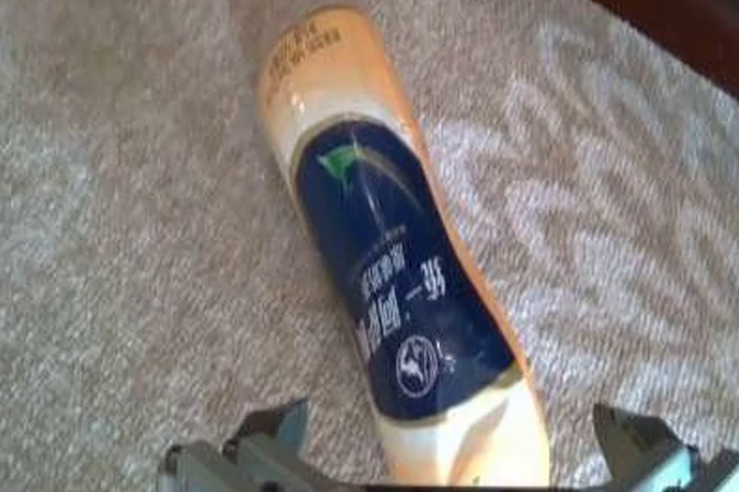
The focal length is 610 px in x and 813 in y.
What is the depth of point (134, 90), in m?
0.32
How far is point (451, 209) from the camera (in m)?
0.31
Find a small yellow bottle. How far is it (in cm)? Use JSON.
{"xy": [456, 410], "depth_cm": 20.9}
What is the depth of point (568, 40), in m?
0.37
